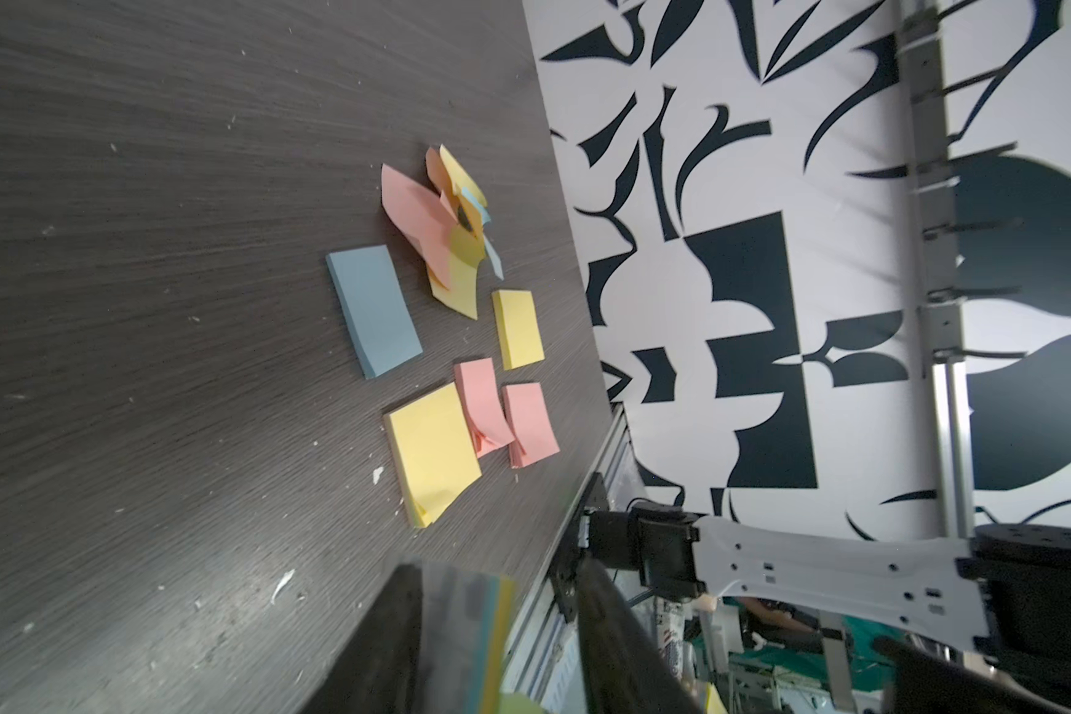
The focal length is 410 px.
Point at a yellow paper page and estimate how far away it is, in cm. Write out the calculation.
Position in the image: (437, 465)
Opposite edges: (417, 399), (448, 505)
Span in the image = √((448 − 417)² + (505 − 399)²) = 110 px
True span ≈ 7.6 cm
Distance = focal length × true span ÷ span in the image = 410 × 7.6 ÷ 110 = 28.3 cm
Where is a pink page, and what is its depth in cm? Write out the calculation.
Position in the image: (490, 432)
Opposite edges: (470, 361), (496, 449)
Span in the image = √((496 − 470)² + (449 − 361)²) = 92 px
True span ≈ 7.6 cm
Distance = focal length × true span ÷ span in the image = 410 × 7.6 ÷ 92 = 33.9 cm
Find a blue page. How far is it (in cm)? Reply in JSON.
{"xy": [379, 324], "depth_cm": 27.3}
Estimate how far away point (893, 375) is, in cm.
60.0
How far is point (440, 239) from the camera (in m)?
0.332
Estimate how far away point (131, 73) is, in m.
0.176
